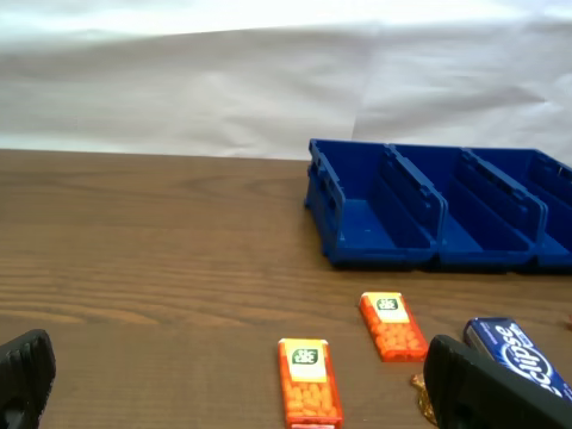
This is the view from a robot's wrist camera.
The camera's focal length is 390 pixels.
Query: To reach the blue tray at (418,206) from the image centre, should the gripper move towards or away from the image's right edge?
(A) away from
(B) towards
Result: B
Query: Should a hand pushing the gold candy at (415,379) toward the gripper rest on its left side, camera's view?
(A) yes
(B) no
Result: B
